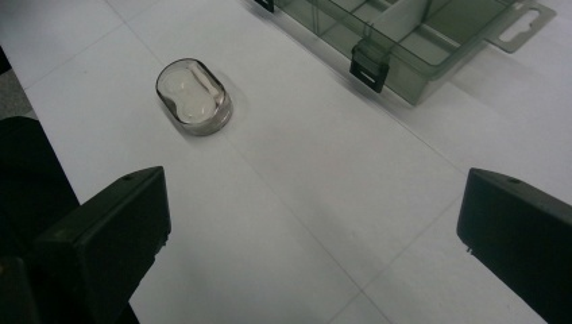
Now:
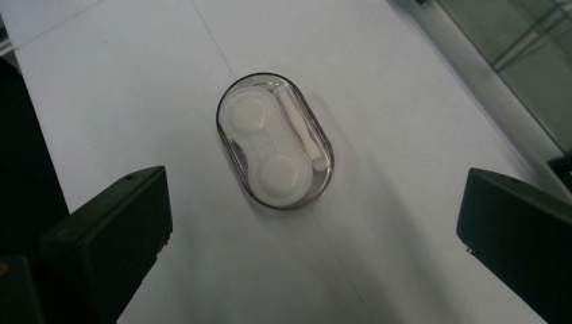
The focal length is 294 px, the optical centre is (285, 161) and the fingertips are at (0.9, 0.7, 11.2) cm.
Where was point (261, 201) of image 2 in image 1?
[186, 123]
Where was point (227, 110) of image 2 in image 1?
[162, 82]
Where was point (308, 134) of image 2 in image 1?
[211, 85]
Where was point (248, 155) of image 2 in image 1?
[177, 103]
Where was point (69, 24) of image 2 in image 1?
[61, 68]
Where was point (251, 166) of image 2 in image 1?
[178, 107]
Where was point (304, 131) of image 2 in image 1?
[208, 84]
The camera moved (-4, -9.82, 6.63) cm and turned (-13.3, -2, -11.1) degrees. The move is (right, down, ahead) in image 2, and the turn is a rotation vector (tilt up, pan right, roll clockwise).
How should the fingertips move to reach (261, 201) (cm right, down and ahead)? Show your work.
In image 1: (186, 123)
Lens distortion: small
Without the rotation = (186, 123) rotated by (13.3, 2, 11.1) degrees = (208, 32)
Disparity in y = 32 - 201 = -169 px
Pixels from centre = 32 - 161 = -129 px
Depth = (focal length * move down - pixels from centre * move ahead) / disparity = (294 * (-9.82) - (-129) * 6.63) / (-169) = (-2887.08 - (-855.27)) / (-169) = -2031.81 / (-169) = 12.0 cm
Right of the camera = (x - centre x) * depth / focal length = (261 - 285) * 12.0 / 294 = -1.0 cm
Down from the camera = (y - centre y) * depth / focal length = (201 - 161) * 12.0 / 294 = 1.6 cm
Offset = (right, down, depth) - fingertips = (-1.0, 1.6, 12.0) - (0.9, 0.7, 11.2) = (-1.9, 0.9, 0.8) cm
Between the fingers? maybe
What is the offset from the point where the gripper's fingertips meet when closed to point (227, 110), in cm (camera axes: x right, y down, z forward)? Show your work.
In image 1: (162, 82)
Lens distortion: small
Without the rotation = (162, 82) rotated by (13.3, 2, 11.1) degrees = (188, -20)
Disparity in y = -20 - 110 = -130 px
Pixels from centre = -20 - 161 = -181 px
Depth = (focal length * move down - pixels from centre * move ahead) / disparity = (294 * (-9.82) - (-181) * 6.63) / (-130) = (-2887.08 - (-1200.03)) / (-130) = -1687.05 / (-130) = 13.0 cm
Right of the camera = (x - centre x) * depth / focal length = (227 - 285) * 13.0 / 294 = -2.6 cm
Down from the camera = (y - centre y) * depth / focal length = (110 - 161) * 13.0 / 294 = -2.3 cm
Offset = (right, down, depth) - fingertips = (-2.6, -2.3, 13.0) - (0.9, 0.7, 11.2) = (-3.5, -3.0, 1.8) cm
Between the fingers? no
